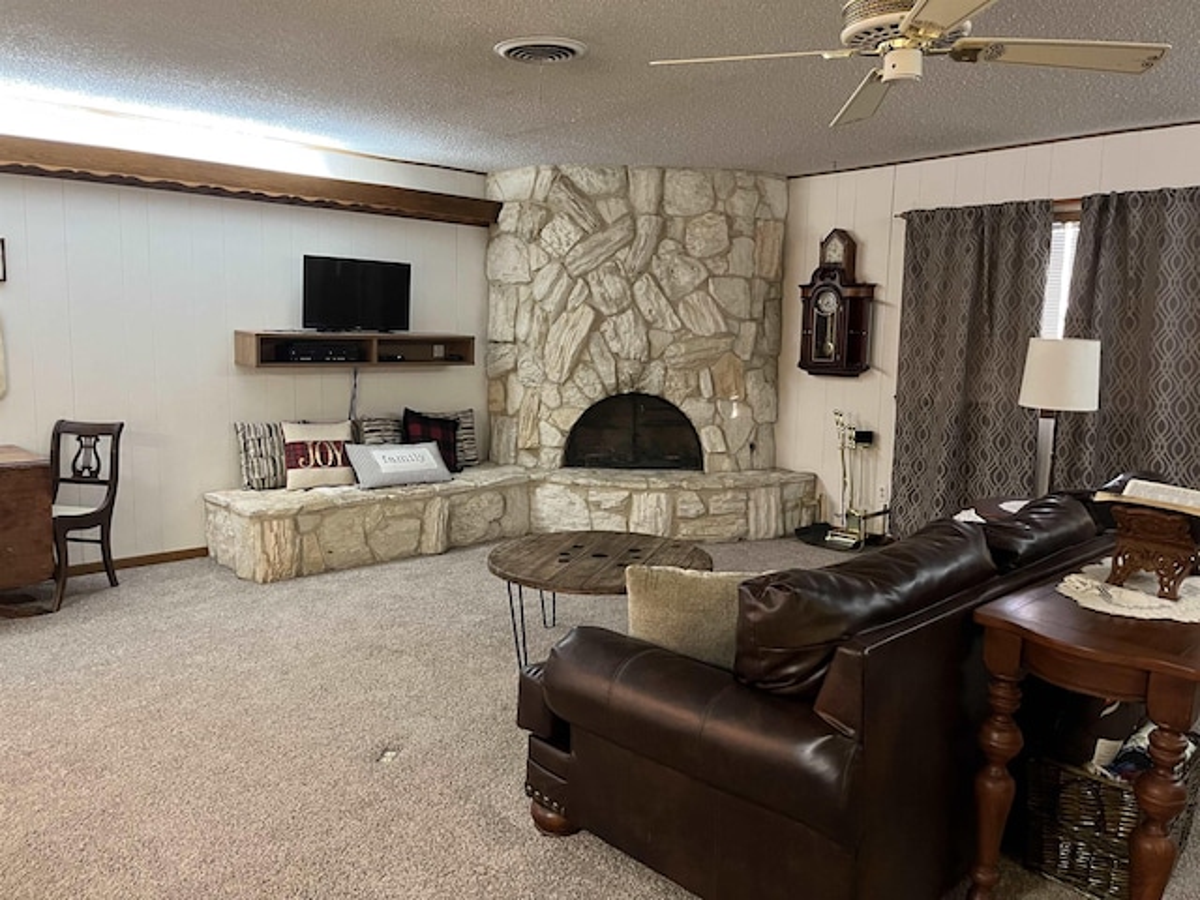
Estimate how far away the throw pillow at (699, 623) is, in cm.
232.4
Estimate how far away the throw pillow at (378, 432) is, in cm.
591.0
